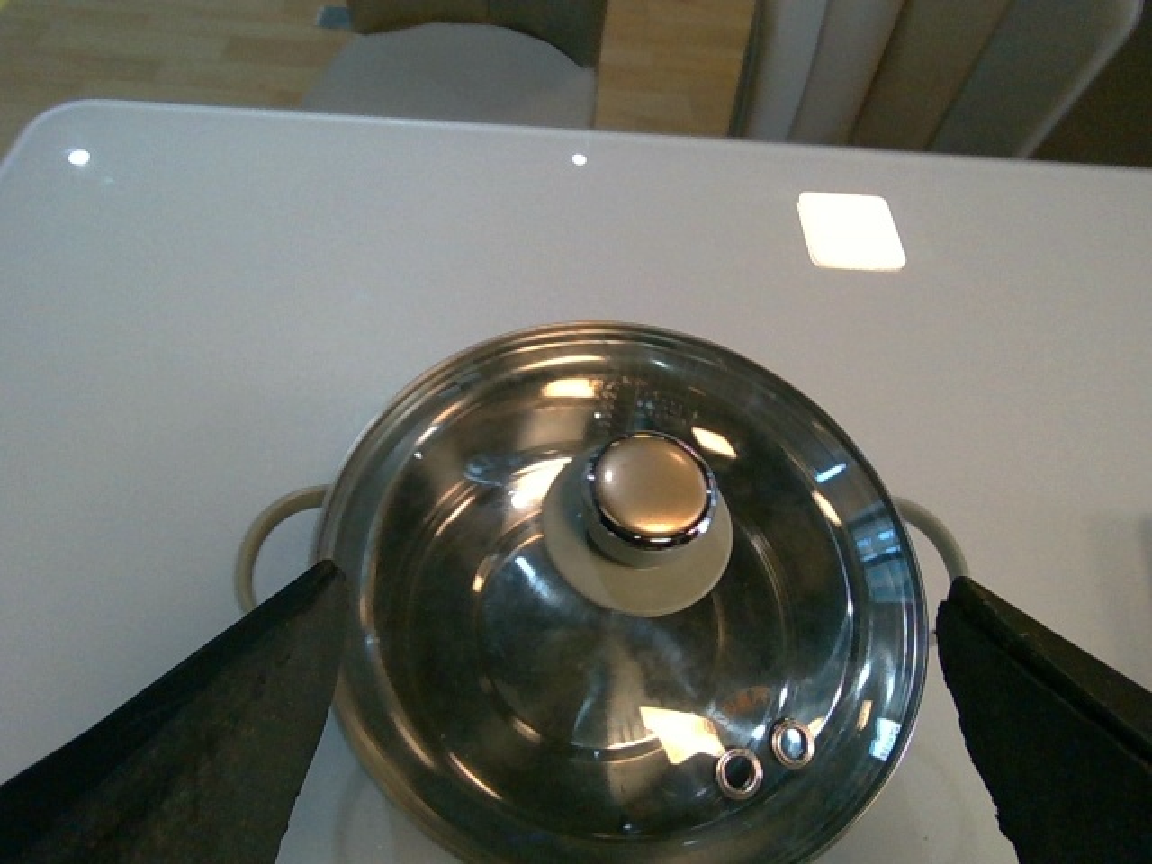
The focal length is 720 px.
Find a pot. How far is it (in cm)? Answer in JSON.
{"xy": [650, 594], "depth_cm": 24.9}
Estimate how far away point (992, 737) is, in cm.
8.8
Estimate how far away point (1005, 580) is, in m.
0.448
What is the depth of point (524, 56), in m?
1.264
